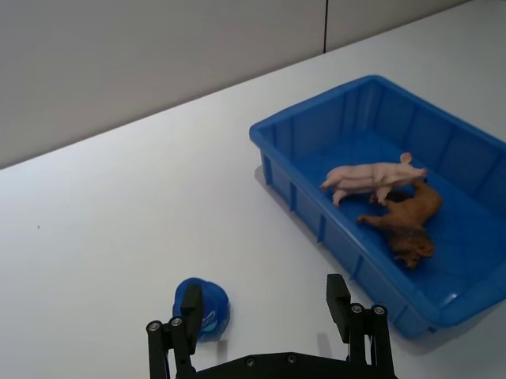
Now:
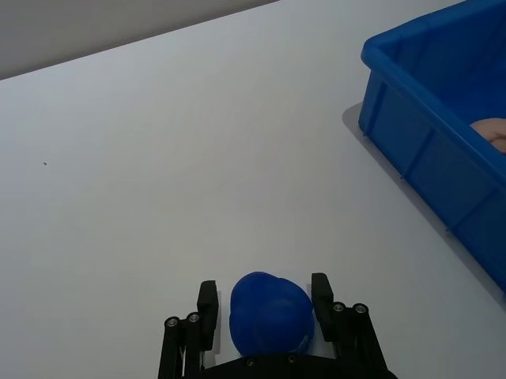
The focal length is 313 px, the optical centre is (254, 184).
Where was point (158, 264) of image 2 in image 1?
[123, 286]
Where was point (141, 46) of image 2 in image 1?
[112, 134]
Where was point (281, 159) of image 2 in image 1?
[211, 207]
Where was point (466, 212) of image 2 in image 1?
[320, 228]
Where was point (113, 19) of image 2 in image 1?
[91, 117]
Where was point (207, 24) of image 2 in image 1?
[161, 114]
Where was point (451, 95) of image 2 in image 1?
[328, 152]
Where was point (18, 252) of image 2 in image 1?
[21, 289]
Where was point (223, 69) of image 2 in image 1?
[172, 146]
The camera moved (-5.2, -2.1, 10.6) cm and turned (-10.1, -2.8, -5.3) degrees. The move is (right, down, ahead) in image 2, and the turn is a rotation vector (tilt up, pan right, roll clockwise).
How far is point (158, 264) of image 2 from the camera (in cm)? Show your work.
Match in image 1: (123, 286)
Lens distortion: small
With the camera's turn undone = (123, 286) rotated by (10.1, 2.8, 5.3) degrees = (139, 215)
Shift in y = 215 − 264 = -49 px
Pixels from centre = 215 − 184 = 31 px
Depth = (focal length × move down − pixels from centre × move ahead) / shift = (313 × (-2.1) − 31 × 10.6) / (-49) = (-657.3 − 328.6) / (-49) = -985.9 / (-49) = 20.1 cm
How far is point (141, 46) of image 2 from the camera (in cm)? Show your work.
Match in image 1: (112, 134)
Lens distortion: small
With the camera's turn undone = (112, 134) rotated by (10.1, 2.8, 5.3) degrees = (132, 64)
Shift in y = 64 − 46 = 18 px
Pixels from centre = 64 − 184 = -120 px
Depth = (focal length × move down − pixels from centre × move ahead) / shift = (313 × (-2.1) − (-120) × 10.6) / 18 = (-657.3 − (-1272)) / 18 = 614.7 / 18 = 34.2 cm
